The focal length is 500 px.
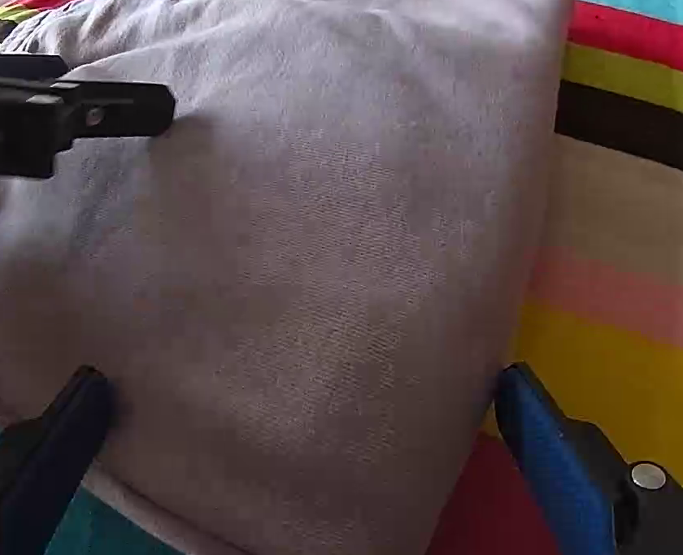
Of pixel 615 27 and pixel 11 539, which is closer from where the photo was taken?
pixel 11 539

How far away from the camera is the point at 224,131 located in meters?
0.148

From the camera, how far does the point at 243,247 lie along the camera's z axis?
0.403ft

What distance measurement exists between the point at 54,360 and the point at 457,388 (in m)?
0.100

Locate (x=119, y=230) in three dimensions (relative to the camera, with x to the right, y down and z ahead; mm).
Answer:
(-63, -13, 131)

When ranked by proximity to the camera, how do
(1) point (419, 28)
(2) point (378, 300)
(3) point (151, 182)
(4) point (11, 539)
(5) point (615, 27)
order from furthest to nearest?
1. (5) point (615, 27)
2. (1) point (419, 28)
3. (3) point (151, 182)
4. (2) point (378, 300)
5. (4) point (11, 539)

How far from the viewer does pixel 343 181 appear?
0.423 ft

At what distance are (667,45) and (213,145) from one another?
0.268 m

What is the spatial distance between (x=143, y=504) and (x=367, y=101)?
12.5 centimetres

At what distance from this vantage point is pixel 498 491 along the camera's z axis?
12.0 centimetres

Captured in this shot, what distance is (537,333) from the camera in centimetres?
14.4

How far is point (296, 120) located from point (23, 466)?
4.61 inches

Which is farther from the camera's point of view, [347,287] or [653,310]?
[653,310]

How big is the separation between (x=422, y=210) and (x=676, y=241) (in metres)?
0.107

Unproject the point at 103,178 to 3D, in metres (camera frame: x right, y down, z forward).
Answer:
(-0.076, -0.031, 0.144)

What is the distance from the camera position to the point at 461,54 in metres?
0.153

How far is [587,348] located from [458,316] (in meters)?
0.058

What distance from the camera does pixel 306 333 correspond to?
0.108m

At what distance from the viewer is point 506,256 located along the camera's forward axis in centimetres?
11.9

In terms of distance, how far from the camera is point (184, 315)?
0.377ft

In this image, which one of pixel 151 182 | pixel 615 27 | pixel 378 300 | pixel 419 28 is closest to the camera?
pixel 378 300

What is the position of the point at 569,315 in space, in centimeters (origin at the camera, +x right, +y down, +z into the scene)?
(7.1, 1.3, 14.5)
